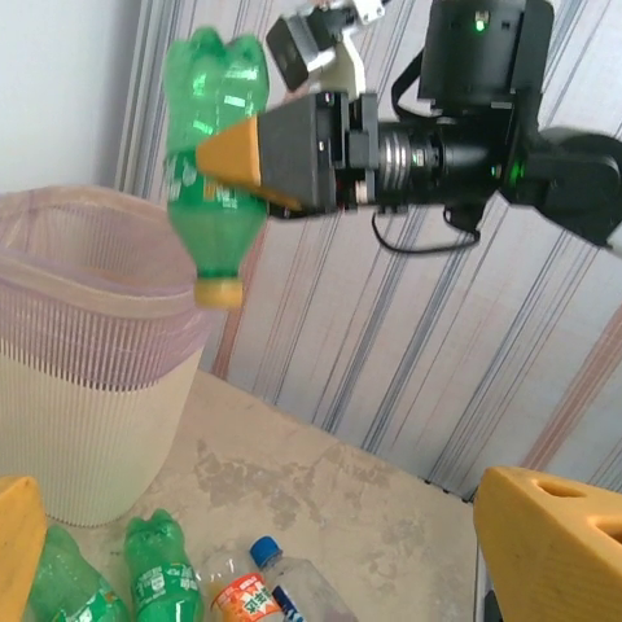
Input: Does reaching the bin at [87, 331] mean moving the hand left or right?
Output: Left!
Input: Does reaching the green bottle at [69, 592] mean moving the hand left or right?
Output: Left!
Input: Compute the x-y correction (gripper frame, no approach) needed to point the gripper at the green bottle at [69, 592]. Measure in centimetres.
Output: Go 15.8 centimetres left and 33.8 centimetres down.
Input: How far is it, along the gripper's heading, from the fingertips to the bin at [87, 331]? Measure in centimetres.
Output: Roughly 29.7 centimetres ahead of the tips.
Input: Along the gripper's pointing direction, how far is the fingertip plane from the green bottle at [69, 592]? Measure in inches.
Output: The green bottle at [69, 592]: 8.2 inches.
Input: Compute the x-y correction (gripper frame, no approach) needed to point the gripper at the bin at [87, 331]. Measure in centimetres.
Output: Go 13.8 centimetres left and 12.9 centimetres down.
